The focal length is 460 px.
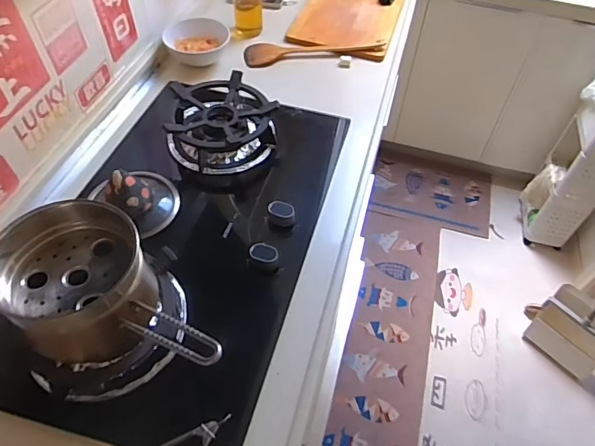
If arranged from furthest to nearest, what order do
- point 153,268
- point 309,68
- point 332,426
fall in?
point 332,426 → point 309,68 → point 153,268

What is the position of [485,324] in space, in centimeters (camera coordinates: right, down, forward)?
(66.4, 35.8, 158.8)

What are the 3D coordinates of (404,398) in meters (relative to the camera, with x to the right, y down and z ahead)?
(0.339, 0.554, 1.430)

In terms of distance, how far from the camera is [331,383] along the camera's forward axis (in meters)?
1.03

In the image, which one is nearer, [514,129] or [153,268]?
[153,268]

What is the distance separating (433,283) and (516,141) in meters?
0.65

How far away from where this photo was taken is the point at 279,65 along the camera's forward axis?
1.12m

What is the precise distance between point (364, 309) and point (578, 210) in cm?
83.8

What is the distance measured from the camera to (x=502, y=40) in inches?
60.82

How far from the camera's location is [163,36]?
1094 millimetres

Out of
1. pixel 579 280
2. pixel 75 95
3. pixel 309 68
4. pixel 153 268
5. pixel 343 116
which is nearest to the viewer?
pixel 153 268

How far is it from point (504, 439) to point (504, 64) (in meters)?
1.25

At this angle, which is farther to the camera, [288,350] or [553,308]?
[553,308]

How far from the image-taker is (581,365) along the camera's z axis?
1.47m

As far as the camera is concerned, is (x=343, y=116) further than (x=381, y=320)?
No

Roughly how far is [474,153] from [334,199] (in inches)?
47.21

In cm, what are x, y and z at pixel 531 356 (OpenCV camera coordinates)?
(78.8, 44.8, 150.9)

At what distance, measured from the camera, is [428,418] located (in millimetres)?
1399

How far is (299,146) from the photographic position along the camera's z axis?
3.419 feet

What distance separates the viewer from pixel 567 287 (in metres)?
1.46

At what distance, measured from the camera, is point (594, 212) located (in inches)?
62.06

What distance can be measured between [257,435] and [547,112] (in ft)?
5.14

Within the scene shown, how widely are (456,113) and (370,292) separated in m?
0.79
